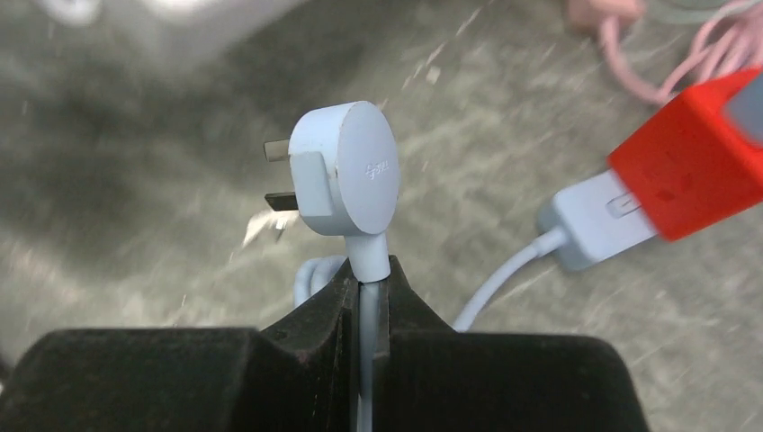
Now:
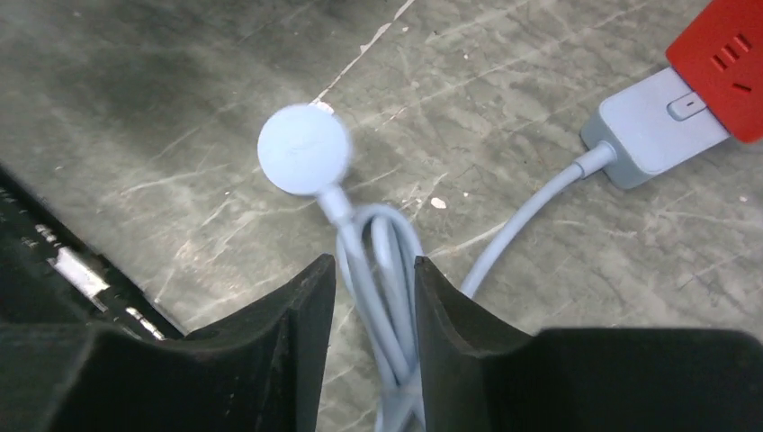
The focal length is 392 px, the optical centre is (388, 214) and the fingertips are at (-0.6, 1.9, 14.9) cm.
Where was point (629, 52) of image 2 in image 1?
[560, 168]
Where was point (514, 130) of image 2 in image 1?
[469, 236]
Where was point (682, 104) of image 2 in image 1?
[619, 204]
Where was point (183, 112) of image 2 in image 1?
[140, 210]
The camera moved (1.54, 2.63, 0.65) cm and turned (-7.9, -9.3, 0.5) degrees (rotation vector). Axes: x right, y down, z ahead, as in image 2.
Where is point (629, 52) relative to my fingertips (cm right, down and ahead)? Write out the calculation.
Match in image 1: (560, 168)
Lens distortion: small
Without the rotation = (560, 168) rotated by (7.9, 9.3, -0.5) degrees = (648, 103)
Disparity in y = 103 - 52 = 51 px
Pixels from centre = 103 - 214 = -111 px
Depth = (focal length * move down - pixels from centre * move ahead) / disparity = (392 * 2.63 - (-111) * 0.65) / 51 = (1030.96 - (-72.15)) / 51 = 1103.11 / 51 = 21.6 cm
Right of the camera ~ 13.5 cm
Down from the camera ~ -9.0 cm
Offset = (right, down, depth) - fingertips = (13.5, -9.0, 21.6) - (-0.6, 1.9, 14.9) = (14.1, -10.9, 6.7) cm
Would closing now pinch that exact spot? no
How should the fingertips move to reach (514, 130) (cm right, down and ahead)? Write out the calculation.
Match in image 1: (469, 236)
Lens distortion: small
Without the rotation = (469, 236) rotated by (7.9, 9.3, -0.5) degrees = (539, 180)
Disparity in y = 180 - 130 = 50 px
Pixels from centre = 180 - 214 = -34 px
Depth = (focal length * move down - pixels from centre * move ahead) / disparity = (392 * 2.63 - (-34) * 0.65) / 50 = (1030.96 - (-22.1)) / 50 = 1053.06 / 50 = 21.1 cm
Right of the camera = (x - centre x) * depth / focal length = (514 - 388) * 21.1 / 392 = 6.8 cm
Down from the camera = (y - centre y) * depth / focal length = (130 - 214) * 21.1 / 392 = -4.5 cm
Offset = (right, down, depth) - fingertips = (6.8, -4.5, 21.1) - (-0.6, 1.9, 14.9) = (7.4, -6.4, 6.2) cm
Would closing now pinch that exact spot? no
